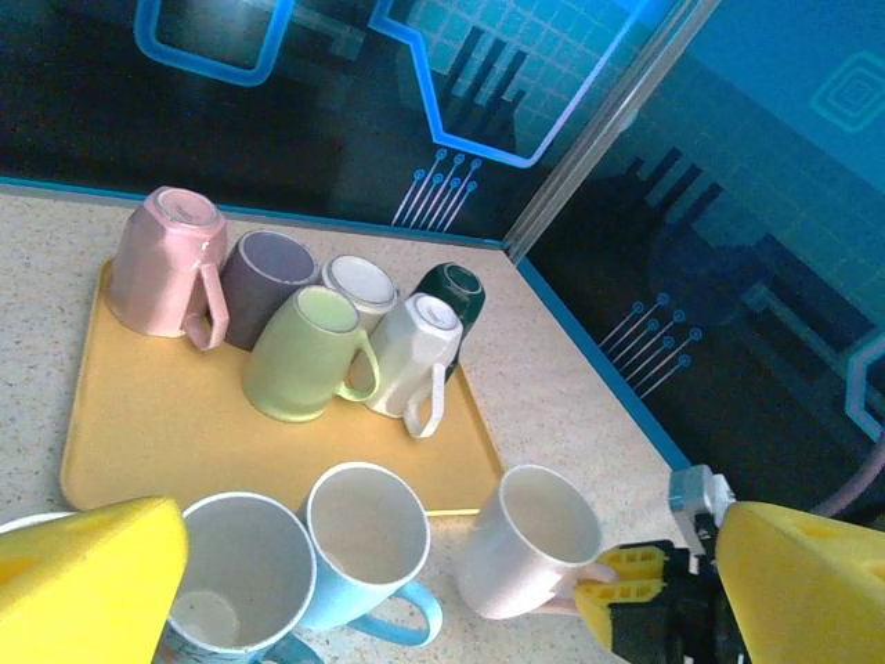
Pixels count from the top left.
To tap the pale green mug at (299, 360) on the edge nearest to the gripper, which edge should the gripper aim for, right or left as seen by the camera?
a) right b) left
a
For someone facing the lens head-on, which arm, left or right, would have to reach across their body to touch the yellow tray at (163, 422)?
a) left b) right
a
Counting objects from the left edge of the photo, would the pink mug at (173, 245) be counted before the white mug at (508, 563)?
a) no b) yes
b
